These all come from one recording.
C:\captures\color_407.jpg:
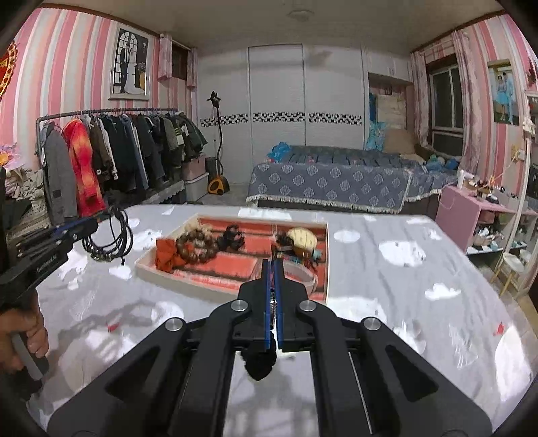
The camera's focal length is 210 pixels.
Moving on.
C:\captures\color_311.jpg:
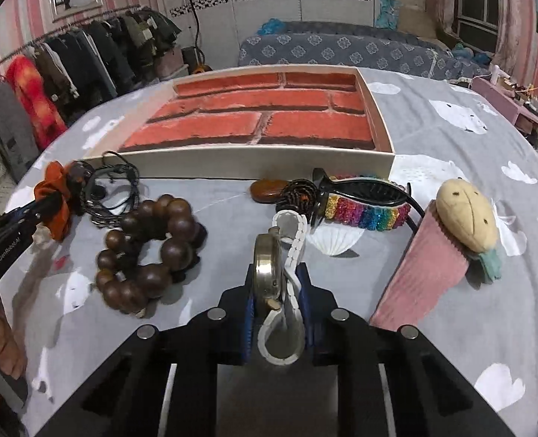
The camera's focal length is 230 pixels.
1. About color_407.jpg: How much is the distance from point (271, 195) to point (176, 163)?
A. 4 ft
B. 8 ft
A.
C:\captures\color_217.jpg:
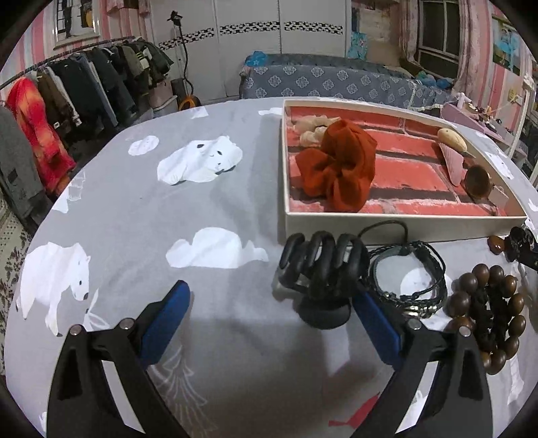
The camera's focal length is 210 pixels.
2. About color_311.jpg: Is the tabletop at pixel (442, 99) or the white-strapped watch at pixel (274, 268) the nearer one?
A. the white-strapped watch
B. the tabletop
A.
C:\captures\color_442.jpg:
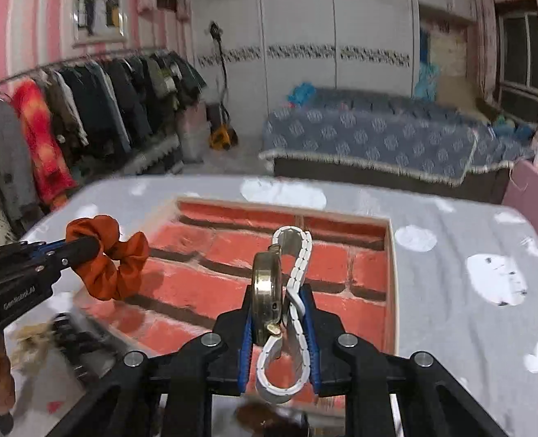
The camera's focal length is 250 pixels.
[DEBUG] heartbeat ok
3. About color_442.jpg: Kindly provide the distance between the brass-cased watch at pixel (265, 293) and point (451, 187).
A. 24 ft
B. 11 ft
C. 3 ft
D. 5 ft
D.
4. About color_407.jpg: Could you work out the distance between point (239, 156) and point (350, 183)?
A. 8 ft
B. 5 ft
A.
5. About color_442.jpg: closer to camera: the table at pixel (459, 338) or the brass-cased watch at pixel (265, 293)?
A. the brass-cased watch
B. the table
A.
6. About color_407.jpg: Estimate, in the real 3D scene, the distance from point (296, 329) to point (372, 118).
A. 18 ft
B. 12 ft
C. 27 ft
B.
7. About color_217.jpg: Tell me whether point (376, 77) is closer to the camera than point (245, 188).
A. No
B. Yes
A.
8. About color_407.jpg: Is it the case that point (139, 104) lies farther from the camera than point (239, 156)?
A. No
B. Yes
A.
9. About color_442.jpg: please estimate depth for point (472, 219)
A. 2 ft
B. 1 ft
B.
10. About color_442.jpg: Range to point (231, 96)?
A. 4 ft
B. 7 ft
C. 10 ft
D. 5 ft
C.
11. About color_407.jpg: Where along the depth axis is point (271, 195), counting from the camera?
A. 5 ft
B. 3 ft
A.
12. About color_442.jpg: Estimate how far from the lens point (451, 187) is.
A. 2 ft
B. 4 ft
B.
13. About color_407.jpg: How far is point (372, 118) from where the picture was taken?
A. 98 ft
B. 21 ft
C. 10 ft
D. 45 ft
C.
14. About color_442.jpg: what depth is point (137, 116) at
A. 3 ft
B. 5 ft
B.
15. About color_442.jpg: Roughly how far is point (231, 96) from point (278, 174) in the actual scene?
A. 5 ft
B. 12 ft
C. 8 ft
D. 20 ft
C.
